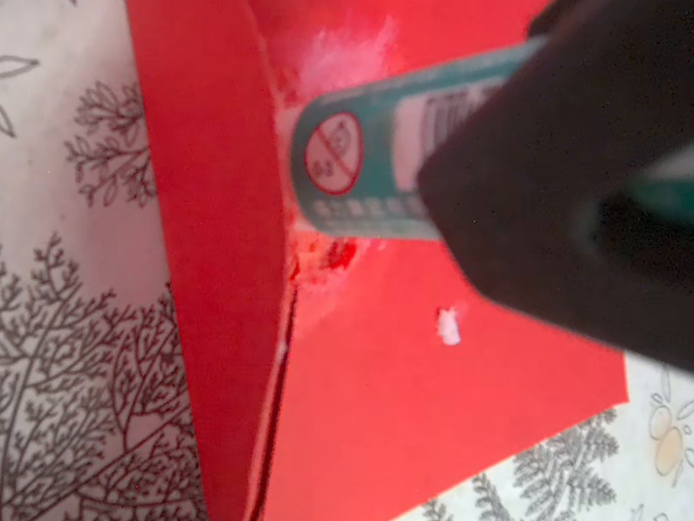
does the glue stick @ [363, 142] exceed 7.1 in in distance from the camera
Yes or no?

no

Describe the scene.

A dark gripper presses a teal glue stick against a folded piece of red paper. Whitish glue smears and a small white clump are on the paper. Underneath is a white surface printed with dark plant drawings.

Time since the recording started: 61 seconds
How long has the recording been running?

61 seconds

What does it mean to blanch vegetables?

Boil briefly, then chill in ice water

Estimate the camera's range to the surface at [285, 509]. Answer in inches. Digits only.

4.1

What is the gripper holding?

It is holding a teal glue stick with a white label.

